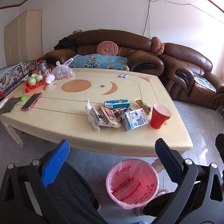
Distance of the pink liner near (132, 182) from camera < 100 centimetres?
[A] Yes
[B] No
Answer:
A
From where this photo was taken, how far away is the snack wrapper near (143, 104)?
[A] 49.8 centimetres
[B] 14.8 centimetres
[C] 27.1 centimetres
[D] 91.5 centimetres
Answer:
A
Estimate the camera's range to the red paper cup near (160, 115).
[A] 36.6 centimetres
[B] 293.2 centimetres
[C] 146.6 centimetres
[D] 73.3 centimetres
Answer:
A
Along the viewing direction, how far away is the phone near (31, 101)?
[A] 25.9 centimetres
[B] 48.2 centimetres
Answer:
B
